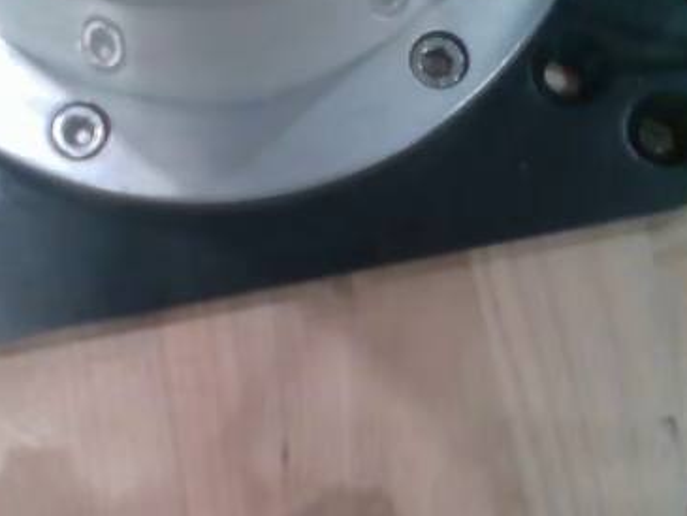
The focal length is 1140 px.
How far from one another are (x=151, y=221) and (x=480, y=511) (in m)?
0.068

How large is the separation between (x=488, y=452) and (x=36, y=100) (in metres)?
0.087

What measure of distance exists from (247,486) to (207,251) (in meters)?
0.037

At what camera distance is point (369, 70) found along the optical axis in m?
0.170

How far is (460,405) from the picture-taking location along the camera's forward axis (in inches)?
7.14

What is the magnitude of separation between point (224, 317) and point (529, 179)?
52 millimetres

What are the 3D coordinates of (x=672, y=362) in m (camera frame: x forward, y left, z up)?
(0.184, -0.051, -0.016)

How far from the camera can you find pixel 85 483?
6.92 inches

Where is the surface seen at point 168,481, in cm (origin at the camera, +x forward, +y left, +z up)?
(17.7, 2.7, -3.5)

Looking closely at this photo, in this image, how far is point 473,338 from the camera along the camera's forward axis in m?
0.183

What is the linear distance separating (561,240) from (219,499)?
0.068m

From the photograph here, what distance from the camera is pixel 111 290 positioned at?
175 mm

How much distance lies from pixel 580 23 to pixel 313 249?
55mm

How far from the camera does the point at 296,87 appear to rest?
16.9 centimetres

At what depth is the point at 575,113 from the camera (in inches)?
7.18

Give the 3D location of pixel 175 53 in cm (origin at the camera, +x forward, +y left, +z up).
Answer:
(15.4, 2.3, 2.8)

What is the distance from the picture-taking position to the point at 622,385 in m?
0.183

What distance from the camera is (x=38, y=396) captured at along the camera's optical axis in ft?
0.580
